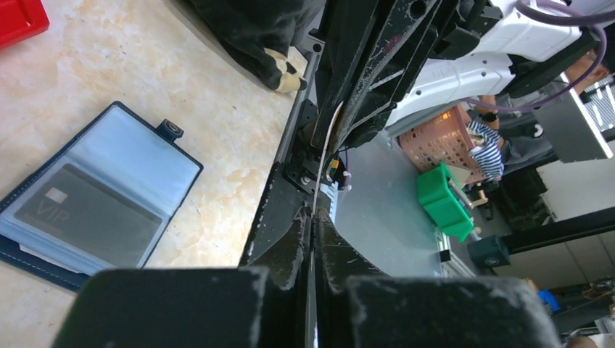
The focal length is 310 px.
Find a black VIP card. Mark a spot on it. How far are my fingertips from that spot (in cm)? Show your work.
Where the fingertips would meet: pixel (312, 215), depth ≈ 14.9 cm
Black VIP card: pixel (75, 209), depth ≈ 23.1 cm
Ahead = object depth - fingertip depth = 23.1 - 14.9 = 8.2 cm
Right of the fingertips ≈ -17.6 cm
Down from the fingertips ≈ 0.7 cm
Distance = √(ahead² + right² + down²) = √(8.2² + (-17.6)² + 0.7²) = 19.4 cm
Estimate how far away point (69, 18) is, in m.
0.301
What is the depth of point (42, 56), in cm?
26.8
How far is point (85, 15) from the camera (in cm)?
31.5
